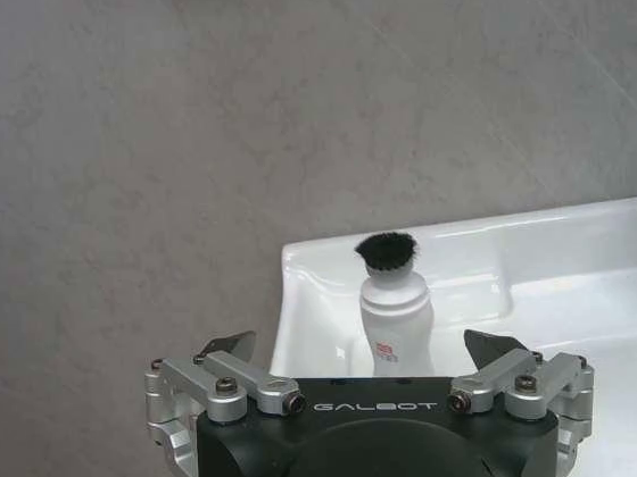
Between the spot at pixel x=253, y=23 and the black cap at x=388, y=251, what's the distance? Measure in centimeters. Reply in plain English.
The 3D distance between the spot at pixel x=253, y=23 and the black cap at x=388, y=251 comes to 26.0 cm.
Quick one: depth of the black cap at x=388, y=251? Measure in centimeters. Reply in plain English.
Along the camera's viewing axis, the black cap at x=388, y=251 is 24.0 cm out.
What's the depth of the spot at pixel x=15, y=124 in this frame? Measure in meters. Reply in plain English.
The camera is separated from the spot at pixel x=15, y=124 by 0.429 m.
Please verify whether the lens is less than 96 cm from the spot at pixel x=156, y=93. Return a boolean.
True
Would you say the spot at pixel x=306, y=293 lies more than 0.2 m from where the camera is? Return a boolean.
True
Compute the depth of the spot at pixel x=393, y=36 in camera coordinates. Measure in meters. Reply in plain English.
The spot at pixel x=393, y=36 is at a depth of 0.387 m.
